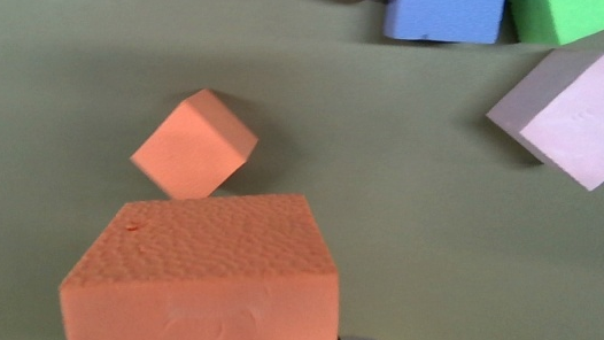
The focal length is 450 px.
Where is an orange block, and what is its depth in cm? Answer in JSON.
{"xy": [201, 144], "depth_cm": 30.2}
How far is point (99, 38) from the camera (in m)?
0.36
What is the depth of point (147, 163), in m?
0.31
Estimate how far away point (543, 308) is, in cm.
35.4
